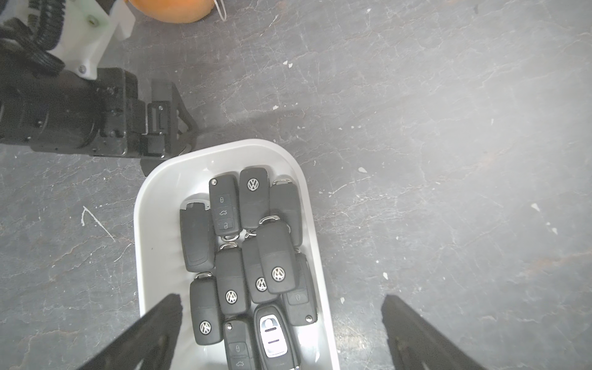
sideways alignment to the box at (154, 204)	Left: 134 mm
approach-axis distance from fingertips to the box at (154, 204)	116 mm
